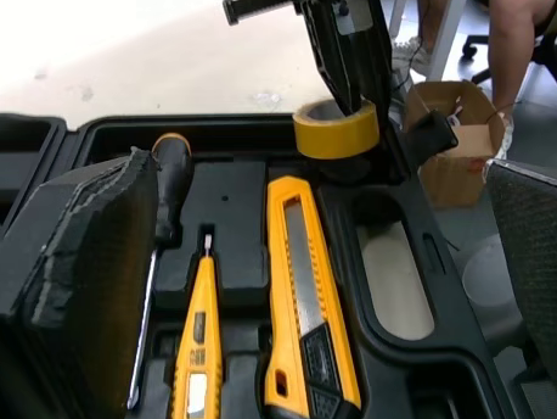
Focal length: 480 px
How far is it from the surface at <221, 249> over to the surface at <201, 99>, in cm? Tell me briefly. Somewhere around 18.8 cm.
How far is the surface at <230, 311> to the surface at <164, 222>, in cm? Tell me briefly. It's about 5.8 cm.
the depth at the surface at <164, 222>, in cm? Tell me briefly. Depth: 23.9 cm.
